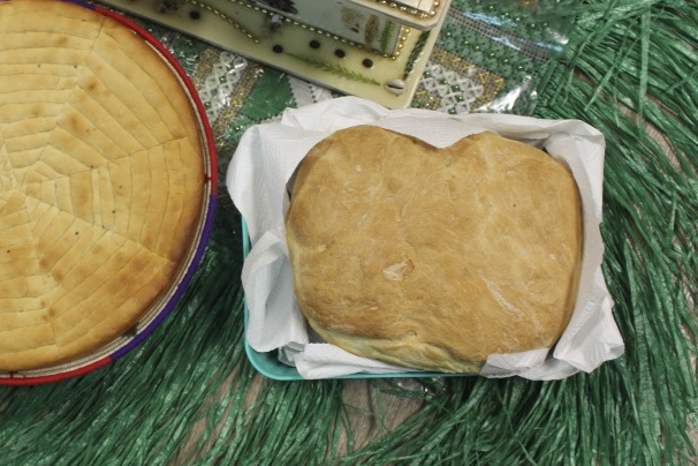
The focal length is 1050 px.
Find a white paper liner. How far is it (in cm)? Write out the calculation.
Pixel: (434, 128)
Opposite edges: (237, 208), (600, 256)
Size in pixels = √((600 − 237)² + (256 − 208)²) = 366 px
Physical size ≈ 36.9 cm
Depth = focal length × physical size ÷ size in pixels = 1050 × 36.9 ÷ 366 = 105.9 cm
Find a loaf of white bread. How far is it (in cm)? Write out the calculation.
Pixel: (433, 248)
Opposite edges: (288, 230), (578, 264)
Size in pixels = √((578 − 288)² + (264 − 230)²) = 292 px
Physical size ≈ 28.3 cm
Depth = focal length × physical size ÷ size in pixels = 1050 × 28.3 ÷ 292 = 101.8 cm
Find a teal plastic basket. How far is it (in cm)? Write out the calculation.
Pixel: (291, 373)
Opposite edges: (245, 324), (471, 375)
Size in pixels = √((471 − 245)² + (375 − 324)²) = 232 px
Physical size ≈ 24.3 cm
Depth = focal length × physical size ÷ size in pixels = 1050 × 24.3 ÷ 232 = 110.0 cm
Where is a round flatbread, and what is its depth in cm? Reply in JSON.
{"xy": [20, 186], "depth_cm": 104.6}
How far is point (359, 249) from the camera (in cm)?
100.7
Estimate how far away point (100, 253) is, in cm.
103.8
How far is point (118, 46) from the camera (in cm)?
106.4
